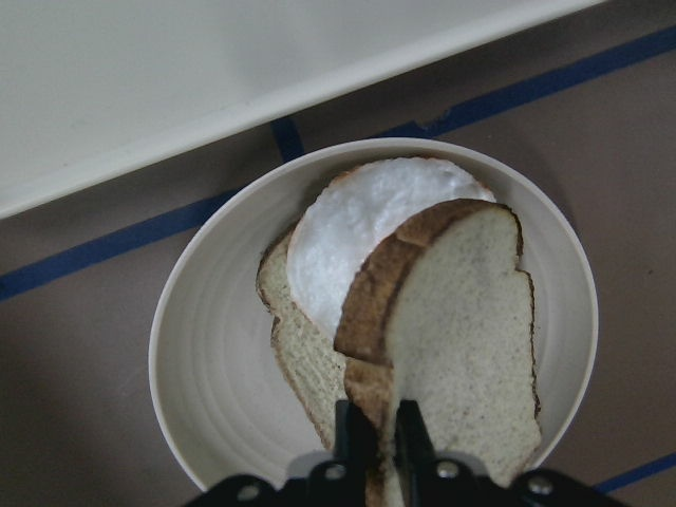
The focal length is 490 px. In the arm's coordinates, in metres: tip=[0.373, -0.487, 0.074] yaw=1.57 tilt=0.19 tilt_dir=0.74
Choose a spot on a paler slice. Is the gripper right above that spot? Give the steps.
Paler slice: pixel (301, 359)
Going straight down, the gripper lands at: (376, 430)
Offset right in the image ≈ -0.022 m
Offset up in the image ≈ -0.002 m
Image right, in the arm's axes = (cos(yaw), sin(yaw)) = (cos(1.57), sin(1.57)) = (0.001, 1.000)
Image up, in the arm's axes = (-sin(yaw), cos(yaw)) = (-1.000, 0.001)
Move = offset right * image right + offset up * image up = -0.022 * (0.001, 1.000) + (-0.002) * (-1.000, 0.001) = (0.002, -0.022) m
Goal = tip + move = (0.373, -0.487) + (0.002, -0.022) = (0.375, -0.509) m
Length of the move = sqrt(0.002^2 + (-0.022)^2) = 0.022 m
Lined up (within 0.02 m)? 0.022 >= 0.02, so no
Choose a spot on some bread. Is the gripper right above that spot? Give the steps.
Bread: pixel (466, 318)
Going straight down, the gripper lands at: (376, 430)
Offset right in the image ≈ 0.034 m
Offset up in the image ≈ 0.031 m
Image right, in the arm's axes = (cos(yaw), sin(yaw)) = (cos(1.57), sin(1.57)) = (0.001, 1.000)
Image up, in the arm's axes = (-sin(yaw), cos(yaw)) = (-1.000, 0.001)
Move = offset right * image right + offset up * image up = 0.034 * (0.001, 1.000) + 0.031 * (-1.000, 0.001) = (-0.031, 0.034) m
Goal = tip + move = (0.373, -0.487) + (-0.031, 0.034) = (0.342, -0.453) m
Length of the move = sqrt((-0.031)^2 + 0.034^2) = 0.046 m
Lined up (within 0.02 m)? 0.046 >= 0.02, so no
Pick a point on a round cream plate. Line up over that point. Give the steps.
Round cream plate: pixel (180, 349)
Going straight down, the gripper lands at: (376, 430)
Offset right in the image ≈ -0.073 m
Offset up in the image ≈ 0.006 m
Image right, in the arm's axes = (cos(yaw), sin(yaw)) = (cos(1.57), sin(1.57)) = (0.001, 1.000)
Image up, in the arm's axes = (-sin(yaw), cos(yaw)) = (-1.000, 0.001)
Move = offset right * image right + offset up * image up = -0.073 * (0.001, 1.000) + 0.006 * (-1.000, 0.001) = (-0.006, -0.073) m
Goal = tip + move = (0.373, -0.487) + (-0.006, -0.073) = (0.367, -0.560) m
Length of the move = sqrt((-0.006)^2 + (-0.073)^2) = 0.073 m
Lined up before the move (within 0.02 m)? 0.073 >= 0.02, so no
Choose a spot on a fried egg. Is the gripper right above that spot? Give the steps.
Fried egg: pixel (370, 222)
Going straight down, the gripper lands at: (376, 430)
Offset right in the image ≈ 0.008 m
Offset up in the image ≈ 0.059 m
Image right, in the arm's axes = (cos(yaw), sin(yaw)) = (cos(1.57), sin(1.57)) = (0.001, 1.000)
Image up, in the arm's axes = (-sin(yaw), cos(yaw)) = (-1.000, 0.001)
Move = offset right * image right + offset up * image up = 0.008 * (0.001, 1.000) + 0.059 * (-1.000, 0.001) = (-0.059, 0.008) m
Goal = tip + move = (0.373, -0.487) + (-0.059, 0.008) = (0.314, -0.479) m
Length of the move = sqrt((-0.059)^2 + 0.008^2) = 0.060 m
Lined up (within 0.02 m)? 0.060 >= 0.02, so no
